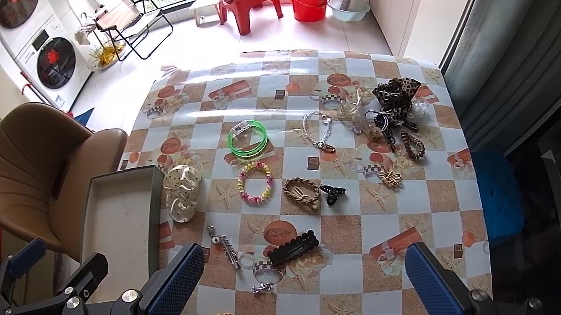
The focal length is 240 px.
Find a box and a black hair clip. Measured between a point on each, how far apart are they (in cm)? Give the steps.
Box: pixel (123, 203), depth ~ 39.0 cm
Black hair clip: pixel (304, 242), depth ~ 35.9 cm
Gap across the image ~ 37.7 cm
Depth gap = 39.0 - 35.9 = 3.1 cm
Total distance = sqrt(gap across the image**2 + depth gap**2) = sqrt(37.7**2 + 3.1**2) = 37.8 cm
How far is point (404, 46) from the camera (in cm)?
103.9
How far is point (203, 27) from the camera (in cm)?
159.4
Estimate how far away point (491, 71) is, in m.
0.368
